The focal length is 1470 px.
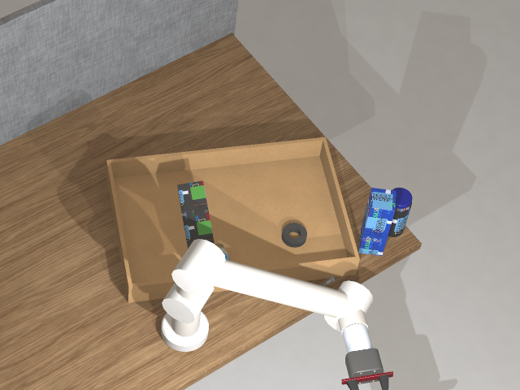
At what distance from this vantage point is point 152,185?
3.956 meters

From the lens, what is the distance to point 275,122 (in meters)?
4.123

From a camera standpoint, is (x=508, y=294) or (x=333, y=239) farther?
(x=508, y=294)

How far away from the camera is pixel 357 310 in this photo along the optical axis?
3.641 m

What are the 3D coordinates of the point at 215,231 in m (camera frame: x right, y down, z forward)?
(-0.117, 0.098, 3.888)

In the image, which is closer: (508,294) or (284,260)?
(284,260)

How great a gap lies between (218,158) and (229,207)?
0.143 m

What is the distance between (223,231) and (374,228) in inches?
15.89

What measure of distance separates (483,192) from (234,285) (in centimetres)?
158.4

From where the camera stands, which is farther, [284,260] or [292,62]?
[292,62]

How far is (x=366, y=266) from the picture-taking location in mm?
3871

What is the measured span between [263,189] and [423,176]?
100.6 cm

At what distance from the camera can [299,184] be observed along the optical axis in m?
4.003

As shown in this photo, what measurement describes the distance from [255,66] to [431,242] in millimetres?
888

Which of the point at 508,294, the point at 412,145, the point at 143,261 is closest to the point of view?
the point at 143,261

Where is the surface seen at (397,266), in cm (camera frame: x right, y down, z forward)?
(43.3, 22.6, 462.2)

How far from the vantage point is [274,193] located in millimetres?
3977

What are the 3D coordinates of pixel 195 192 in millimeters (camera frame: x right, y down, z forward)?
(-166, -5, 3789)

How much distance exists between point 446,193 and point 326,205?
0.939 meters

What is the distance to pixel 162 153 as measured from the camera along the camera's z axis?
4.025m

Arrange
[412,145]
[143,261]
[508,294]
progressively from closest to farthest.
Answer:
[143,261]
[508,294]
[412,145]

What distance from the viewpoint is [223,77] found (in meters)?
4.200

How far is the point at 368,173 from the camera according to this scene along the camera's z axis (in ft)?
15.825
